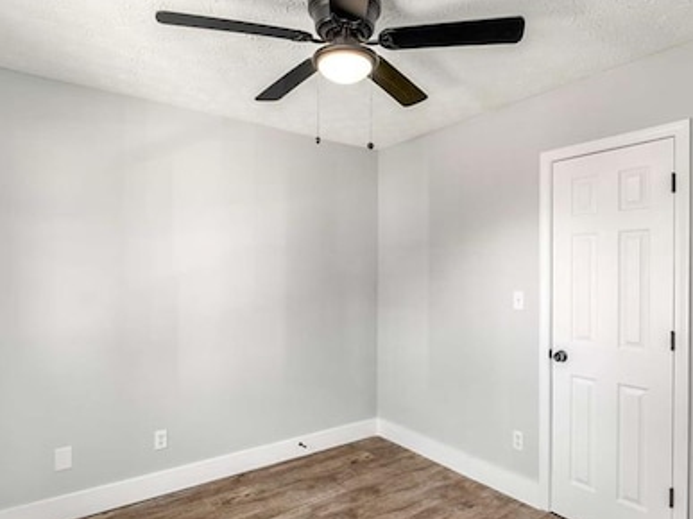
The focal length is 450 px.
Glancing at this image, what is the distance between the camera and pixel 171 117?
10.2 ft

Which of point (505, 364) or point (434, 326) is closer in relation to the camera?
point (505, 364)

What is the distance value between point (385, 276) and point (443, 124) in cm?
135

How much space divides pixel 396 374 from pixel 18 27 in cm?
322

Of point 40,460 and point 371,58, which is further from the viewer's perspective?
point 40,460

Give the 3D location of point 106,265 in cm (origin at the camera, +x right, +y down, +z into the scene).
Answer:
(-144, 4, 284)

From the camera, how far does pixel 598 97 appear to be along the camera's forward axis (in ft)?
8.05

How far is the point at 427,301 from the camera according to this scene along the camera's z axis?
11.6 feet

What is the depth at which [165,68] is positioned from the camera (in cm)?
256

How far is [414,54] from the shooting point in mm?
2278

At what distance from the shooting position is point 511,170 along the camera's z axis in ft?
9.54

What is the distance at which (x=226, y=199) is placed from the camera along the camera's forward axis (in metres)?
3.30

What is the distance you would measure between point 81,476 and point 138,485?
13.1 inches

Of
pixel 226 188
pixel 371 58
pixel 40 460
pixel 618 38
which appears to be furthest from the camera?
pixel 226 188

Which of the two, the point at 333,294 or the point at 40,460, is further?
the point at 333,294

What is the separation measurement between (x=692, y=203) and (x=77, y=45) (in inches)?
120

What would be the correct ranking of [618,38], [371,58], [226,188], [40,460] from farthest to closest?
[226,188] → [40,460] → [618,38] → [371,58]

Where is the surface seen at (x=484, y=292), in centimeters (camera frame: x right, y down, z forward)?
(96, 23, 307)

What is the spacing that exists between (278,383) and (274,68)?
86.7 inches

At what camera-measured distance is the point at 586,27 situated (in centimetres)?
203

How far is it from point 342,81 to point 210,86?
1.35m

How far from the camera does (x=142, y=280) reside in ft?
9.68

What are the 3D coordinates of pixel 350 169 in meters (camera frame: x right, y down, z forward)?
(0.04, -0.76, 3.91)
